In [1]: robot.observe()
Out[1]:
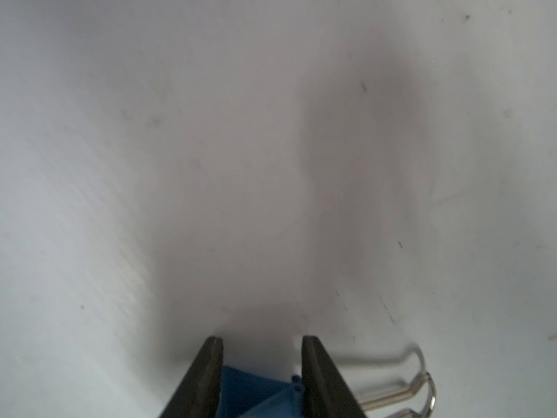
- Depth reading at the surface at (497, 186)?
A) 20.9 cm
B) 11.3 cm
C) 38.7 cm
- B)
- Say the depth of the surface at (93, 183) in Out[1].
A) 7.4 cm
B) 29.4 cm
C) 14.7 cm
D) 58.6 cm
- A)
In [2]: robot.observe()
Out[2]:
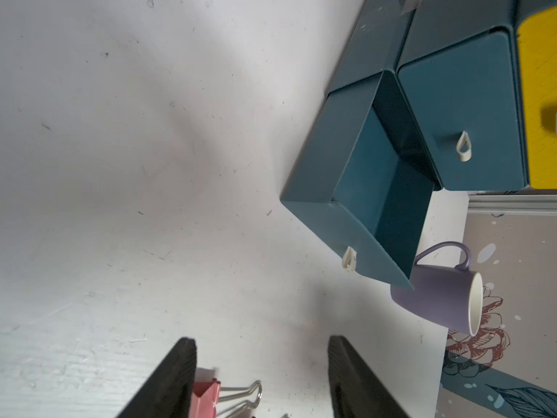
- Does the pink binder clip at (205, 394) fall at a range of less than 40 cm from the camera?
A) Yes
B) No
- A)
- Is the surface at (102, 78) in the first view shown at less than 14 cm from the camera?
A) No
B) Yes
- B)
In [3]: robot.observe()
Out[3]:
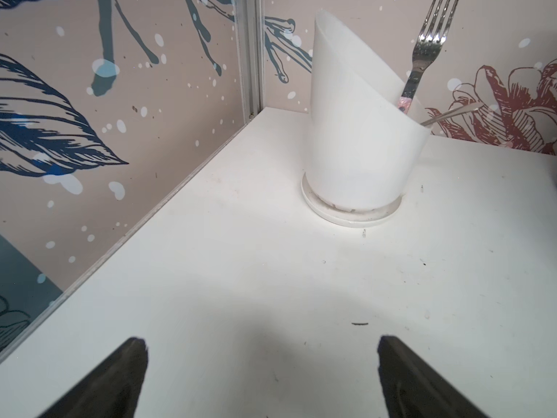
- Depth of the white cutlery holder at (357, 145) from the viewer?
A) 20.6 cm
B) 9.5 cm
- A)
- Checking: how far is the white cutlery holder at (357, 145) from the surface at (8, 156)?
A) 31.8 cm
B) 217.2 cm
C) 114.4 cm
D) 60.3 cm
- A)
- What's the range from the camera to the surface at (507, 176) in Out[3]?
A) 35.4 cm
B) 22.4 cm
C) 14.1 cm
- A)
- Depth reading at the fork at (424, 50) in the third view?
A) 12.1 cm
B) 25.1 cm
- B)
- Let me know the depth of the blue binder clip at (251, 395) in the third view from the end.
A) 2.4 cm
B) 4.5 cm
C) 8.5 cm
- C)
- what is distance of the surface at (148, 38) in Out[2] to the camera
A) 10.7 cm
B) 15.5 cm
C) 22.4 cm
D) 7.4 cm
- B)
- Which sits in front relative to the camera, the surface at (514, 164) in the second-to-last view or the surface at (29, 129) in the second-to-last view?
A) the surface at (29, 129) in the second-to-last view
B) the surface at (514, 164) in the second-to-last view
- A)
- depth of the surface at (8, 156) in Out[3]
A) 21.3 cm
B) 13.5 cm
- A)
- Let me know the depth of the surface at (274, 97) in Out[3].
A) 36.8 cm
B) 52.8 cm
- B)
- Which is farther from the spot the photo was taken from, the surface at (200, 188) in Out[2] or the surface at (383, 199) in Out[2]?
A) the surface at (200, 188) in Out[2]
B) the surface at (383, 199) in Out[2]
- B)
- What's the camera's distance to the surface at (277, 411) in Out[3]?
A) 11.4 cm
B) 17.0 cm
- B)
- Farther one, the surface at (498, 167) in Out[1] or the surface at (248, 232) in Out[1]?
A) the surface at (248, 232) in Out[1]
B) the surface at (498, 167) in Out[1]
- B)
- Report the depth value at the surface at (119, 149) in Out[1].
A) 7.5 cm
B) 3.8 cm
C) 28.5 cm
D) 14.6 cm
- A)
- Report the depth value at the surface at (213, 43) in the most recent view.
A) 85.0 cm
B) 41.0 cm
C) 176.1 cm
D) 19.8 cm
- B)
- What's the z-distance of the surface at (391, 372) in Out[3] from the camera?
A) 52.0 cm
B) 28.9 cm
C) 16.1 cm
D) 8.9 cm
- D)
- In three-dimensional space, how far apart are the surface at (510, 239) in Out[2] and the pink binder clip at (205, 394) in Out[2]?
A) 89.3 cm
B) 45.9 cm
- A)
